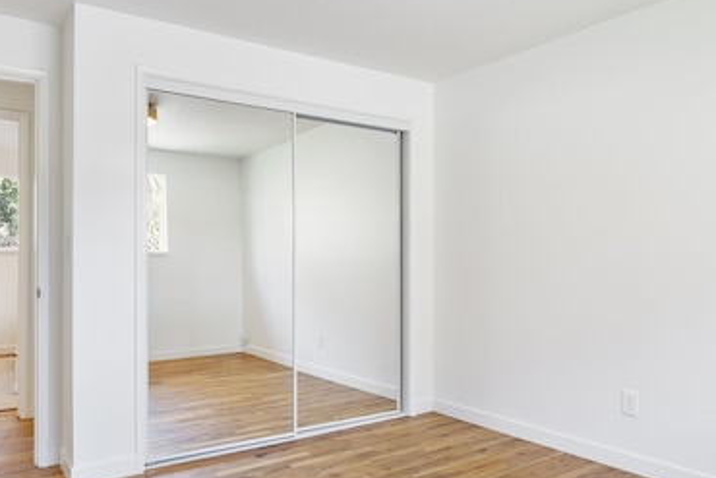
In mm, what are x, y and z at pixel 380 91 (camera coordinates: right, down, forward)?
(147, -1020, 4036)

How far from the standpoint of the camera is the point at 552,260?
11.4 ft

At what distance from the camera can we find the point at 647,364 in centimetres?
301

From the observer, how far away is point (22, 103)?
12.4 ft

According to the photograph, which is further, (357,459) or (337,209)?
(337,209)

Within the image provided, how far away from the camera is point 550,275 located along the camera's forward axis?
3465 mm

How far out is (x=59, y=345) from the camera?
3.01m

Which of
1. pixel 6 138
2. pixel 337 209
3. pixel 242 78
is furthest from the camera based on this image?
pixel 6 138

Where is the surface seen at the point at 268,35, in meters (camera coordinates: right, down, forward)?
(-0.52, -1.17, 3.32)

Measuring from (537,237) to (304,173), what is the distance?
1514 mm

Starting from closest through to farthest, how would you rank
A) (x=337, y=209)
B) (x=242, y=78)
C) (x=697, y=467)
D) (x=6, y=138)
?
(x=697, y=467), (x=242, y=78), (x=337, y=209), (x=6, y=138)

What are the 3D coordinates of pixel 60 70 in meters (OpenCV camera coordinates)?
(-1.63, -0.92, 3.08)

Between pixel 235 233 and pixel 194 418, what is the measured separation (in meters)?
1.19

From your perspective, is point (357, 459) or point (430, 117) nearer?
point (357, 459)

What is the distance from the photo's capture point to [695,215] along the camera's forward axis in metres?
2.84

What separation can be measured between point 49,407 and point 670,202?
3.43m

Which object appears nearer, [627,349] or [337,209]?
[627,349]

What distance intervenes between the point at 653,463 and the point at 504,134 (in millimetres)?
2082

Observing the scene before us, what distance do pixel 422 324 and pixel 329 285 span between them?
77cm

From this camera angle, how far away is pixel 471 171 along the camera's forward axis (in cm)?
400

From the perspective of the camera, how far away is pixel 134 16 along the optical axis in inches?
118

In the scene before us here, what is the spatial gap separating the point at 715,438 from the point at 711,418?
0.29 ft

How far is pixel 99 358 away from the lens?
9.29ft
